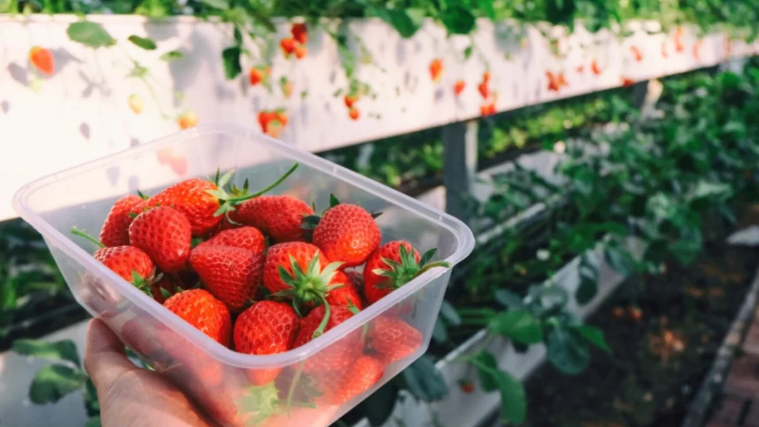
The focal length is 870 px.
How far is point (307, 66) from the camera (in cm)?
51.4
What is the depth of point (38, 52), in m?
0.375
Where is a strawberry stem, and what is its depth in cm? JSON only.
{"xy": [267, 188], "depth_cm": 37.1}
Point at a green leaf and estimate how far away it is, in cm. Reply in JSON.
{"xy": [502, 388], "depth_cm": 58.7}
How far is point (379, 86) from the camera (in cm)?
56.6
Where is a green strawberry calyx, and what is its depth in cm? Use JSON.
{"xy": [239, 193], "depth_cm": 38.1}
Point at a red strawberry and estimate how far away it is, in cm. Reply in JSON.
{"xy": [207, 200], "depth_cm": 36.7}
